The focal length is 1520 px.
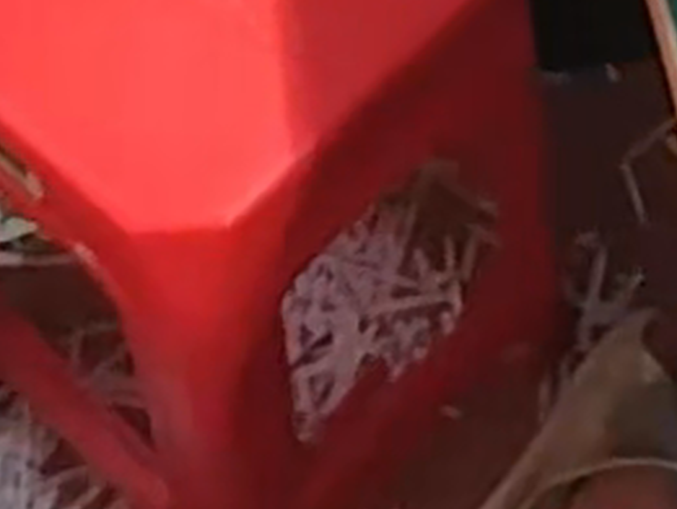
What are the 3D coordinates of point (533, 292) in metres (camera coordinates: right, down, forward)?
(0.155, 0.030, 1.212)

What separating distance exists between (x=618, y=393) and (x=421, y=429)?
0.745 feet

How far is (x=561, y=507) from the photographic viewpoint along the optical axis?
1069 millimetres

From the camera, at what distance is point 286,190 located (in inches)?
32.01

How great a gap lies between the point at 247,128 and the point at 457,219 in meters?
0.53

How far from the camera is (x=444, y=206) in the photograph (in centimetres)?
133.7

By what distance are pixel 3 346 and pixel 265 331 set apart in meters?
0.34

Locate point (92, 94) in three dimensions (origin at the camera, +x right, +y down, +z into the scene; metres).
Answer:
(-0.137, -0.089, 0.848)

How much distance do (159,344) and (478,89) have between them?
272 millimetres

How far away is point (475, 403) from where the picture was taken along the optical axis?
49.48 inches

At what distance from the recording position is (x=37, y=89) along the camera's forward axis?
33.60 inches

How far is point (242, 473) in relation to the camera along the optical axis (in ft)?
3.21

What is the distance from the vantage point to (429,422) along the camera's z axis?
125.3cm

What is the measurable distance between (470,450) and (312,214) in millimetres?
466

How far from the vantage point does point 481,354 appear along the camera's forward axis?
1243 mm

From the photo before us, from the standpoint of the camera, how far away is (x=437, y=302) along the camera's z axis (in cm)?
132.4

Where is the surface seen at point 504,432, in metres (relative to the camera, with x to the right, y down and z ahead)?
(0.137, 0.147, 1.259)
